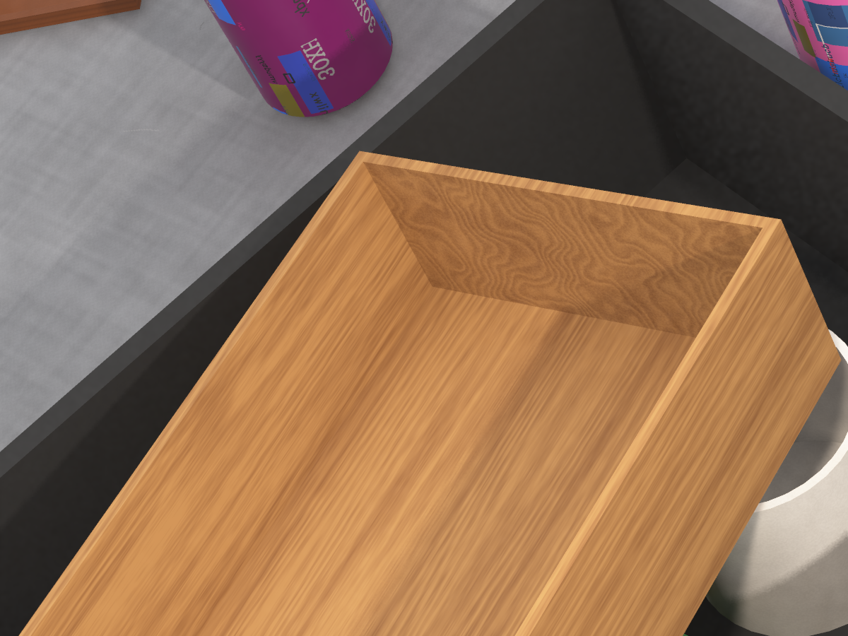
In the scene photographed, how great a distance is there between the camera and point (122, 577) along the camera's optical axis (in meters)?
0.95

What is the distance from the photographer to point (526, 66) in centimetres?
107.2

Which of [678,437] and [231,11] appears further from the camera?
[231,11]

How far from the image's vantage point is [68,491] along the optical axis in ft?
3.42

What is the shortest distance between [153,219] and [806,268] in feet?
0.94

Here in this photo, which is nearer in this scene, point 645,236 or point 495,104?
point 645,236

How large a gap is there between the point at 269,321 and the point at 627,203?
127 mm

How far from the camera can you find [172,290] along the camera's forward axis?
47.65 inches

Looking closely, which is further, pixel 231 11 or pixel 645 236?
pixel 231 11

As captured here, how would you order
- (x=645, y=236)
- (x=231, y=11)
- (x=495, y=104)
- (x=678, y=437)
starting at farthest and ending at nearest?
(x=231, y=11) > (x=495, y=104) > (x=645, y=236) > (x=678, y=437)

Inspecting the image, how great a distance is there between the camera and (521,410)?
100.3 centimetres

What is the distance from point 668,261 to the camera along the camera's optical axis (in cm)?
96.7

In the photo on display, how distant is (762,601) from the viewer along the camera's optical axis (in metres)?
0.99

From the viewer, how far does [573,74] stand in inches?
42.90

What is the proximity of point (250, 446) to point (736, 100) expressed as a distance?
0.21 m

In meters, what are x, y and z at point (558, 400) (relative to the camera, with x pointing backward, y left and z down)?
(-1.000, -0.045, 0.027)

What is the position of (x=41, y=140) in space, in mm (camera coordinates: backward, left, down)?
(-1289, 164, -76)

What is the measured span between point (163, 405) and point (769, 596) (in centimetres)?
22.1

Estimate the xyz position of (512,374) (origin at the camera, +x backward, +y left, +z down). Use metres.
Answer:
(-1.016, -0.030, 0.019)

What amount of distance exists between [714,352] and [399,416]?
0.504 feet

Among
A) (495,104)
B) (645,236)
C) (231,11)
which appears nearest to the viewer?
(645,236)

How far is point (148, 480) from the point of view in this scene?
95.8cm

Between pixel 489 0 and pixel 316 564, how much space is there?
0.34 metres
